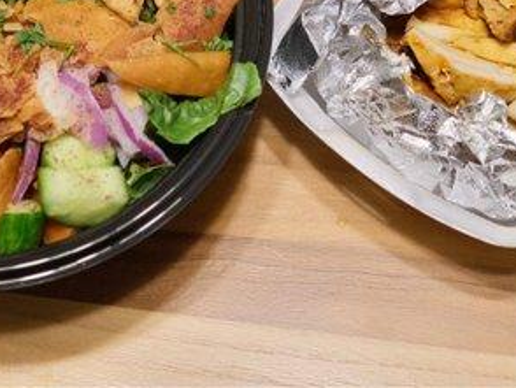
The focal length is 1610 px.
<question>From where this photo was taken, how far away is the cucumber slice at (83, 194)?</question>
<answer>27.0 inches</answer>
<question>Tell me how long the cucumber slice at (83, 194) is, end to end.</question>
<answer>1.4 inches</answer>
